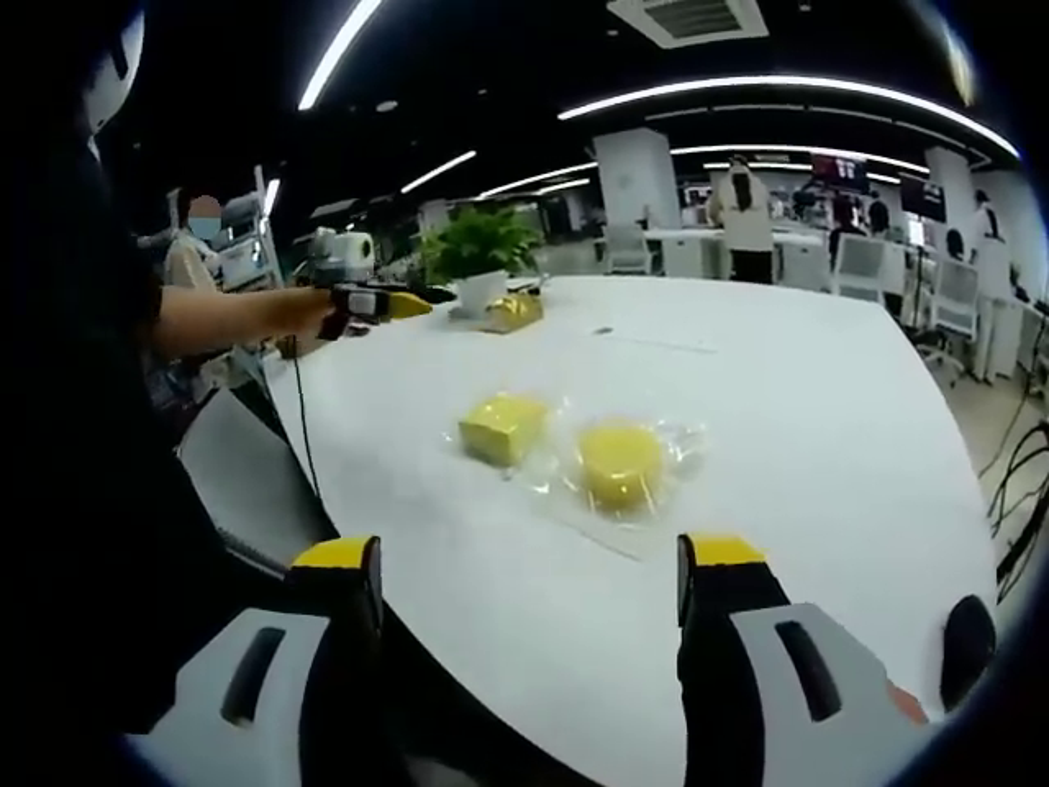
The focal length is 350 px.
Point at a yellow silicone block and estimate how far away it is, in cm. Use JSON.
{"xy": [500, 430], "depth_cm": 36.3}
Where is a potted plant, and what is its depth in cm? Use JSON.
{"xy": [485, 246], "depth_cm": 88.7}
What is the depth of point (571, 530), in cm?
27.7
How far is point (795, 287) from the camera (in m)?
2.160
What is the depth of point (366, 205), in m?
4.493
